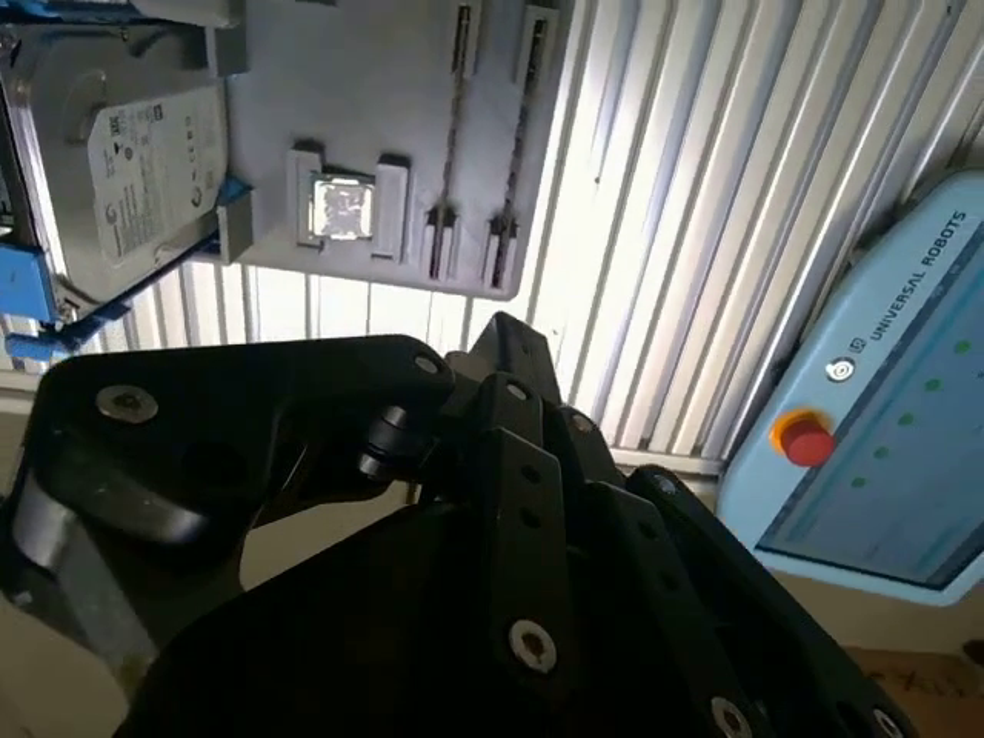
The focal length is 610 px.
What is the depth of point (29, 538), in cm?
7.1
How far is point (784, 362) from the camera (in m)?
0.400
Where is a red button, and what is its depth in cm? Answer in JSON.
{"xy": [807, 445], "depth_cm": 37.1}
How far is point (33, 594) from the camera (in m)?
0.075
